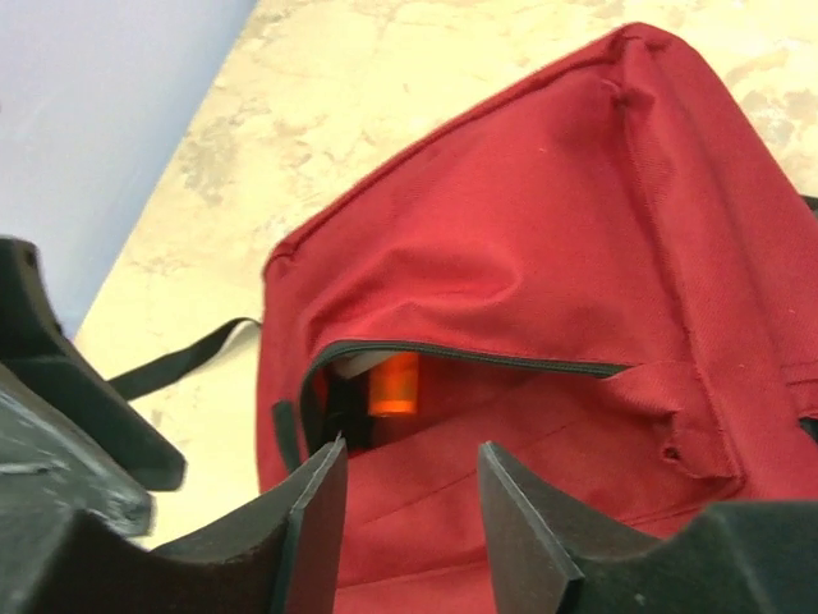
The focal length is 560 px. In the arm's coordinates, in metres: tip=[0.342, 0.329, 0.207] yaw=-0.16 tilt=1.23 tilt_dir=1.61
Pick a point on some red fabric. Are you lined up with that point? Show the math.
Red fabric: at (586, 230)
Spot straight below the gripper: (581, 514)
Error right in the image ≈ 0.045 m
Error up in the image ≈ 0.085 m
Image right, in the arm's axes = (cos(yaw), sin(yaw)) = (cos(-0.16), sin(-0.16)) = (0.987, -0.159)
Image up, in the arm's axes = (-sin(yaw), cos(yaw)) = (0.159, 0.987)
Move = error right · image right + error up · image up = 0.045 · (0.987, -0.159) + 0.085 · (0.159, 0.987) = (0.058, 0.077) m
Goal = tip + move = (0.342, 0.329) + (0.058, 0.077) = (0.400, 0.406) m
Distance to move = √(0.058² + 0.077²) = 0.096 m
Lined up (within 0.02 m)? 0.096 ≥ 0.02, so no
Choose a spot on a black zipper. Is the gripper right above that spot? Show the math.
Black zipper: at (318, 427)
Spot straight below the gripper: (581, 514)
Error right in the image ≈ -0.092 m
Error up in the image ≈ 0.034 m
Image right, in the arm's axes = (cos(yaw), sin(yaw)) = (cos(-0.16), sin(-0.16)) = (0.987, -0.159)
Image up, in the arm's axes = (-sin(yaw), cos(yaw)) = (0.159, 0.987)
Move = error right · image right + error up · image up = -0.092 · (0.987, -0.159) + 0.034 · (0.159, 0.987) = (-0.085, 0.048) m
Goal = tip + move = (0.342, 0.329) + (-0.085, 0.048) = (0.257, 0.377) m
Distance to move = √((-0.085)² + 0.048²) = 0.098 m
Lined up (within 0.02 m)? 0.098 ≥ 0.02, so no
